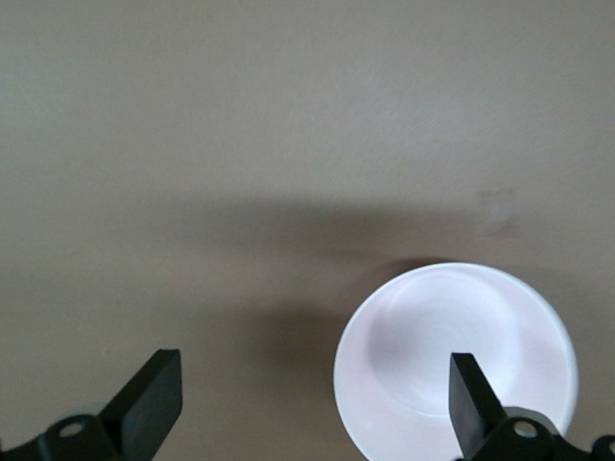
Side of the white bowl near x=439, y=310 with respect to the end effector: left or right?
right
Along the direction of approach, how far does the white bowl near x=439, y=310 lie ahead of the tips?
approx. 0.104m
